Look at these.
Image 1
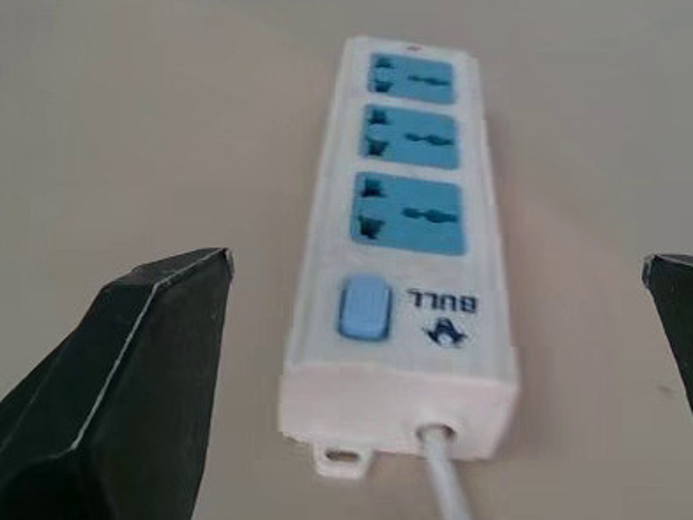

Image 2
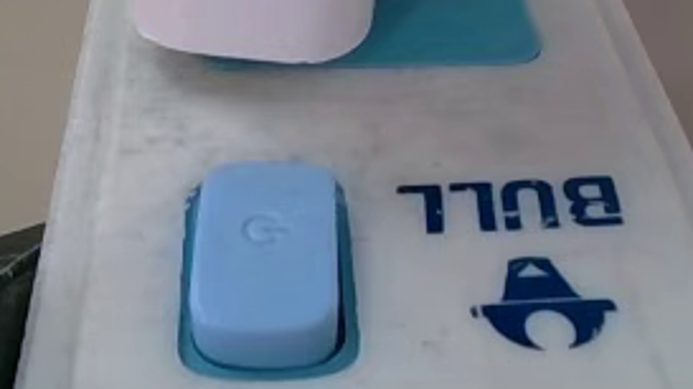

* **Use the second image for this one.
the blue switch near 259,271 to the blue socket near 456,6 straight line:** 4.2 cm
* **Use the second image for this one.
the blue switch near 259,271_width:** 1.2 cm
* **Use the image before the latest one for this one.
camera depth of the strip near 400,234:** 20.2 cm
